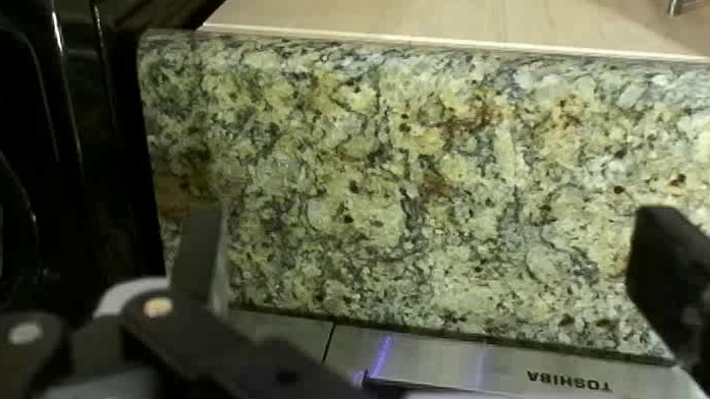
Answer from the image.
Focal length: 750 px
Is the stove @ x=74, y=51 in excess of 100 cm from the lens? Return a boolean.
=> False
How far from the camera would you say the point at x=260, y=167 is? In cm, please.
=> 49.6 cm.
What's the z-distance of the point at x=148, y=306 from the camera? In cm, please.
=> 11.3 cm.
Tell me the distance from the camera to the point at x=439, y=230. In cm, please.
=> 49.9 cm.
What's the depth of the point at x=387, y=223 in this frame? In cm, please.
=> 50.3 cm.
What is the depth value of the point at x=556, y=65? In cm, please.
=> 43.7 cm.
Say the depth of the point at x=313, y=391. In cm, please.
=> 9.1 cm.
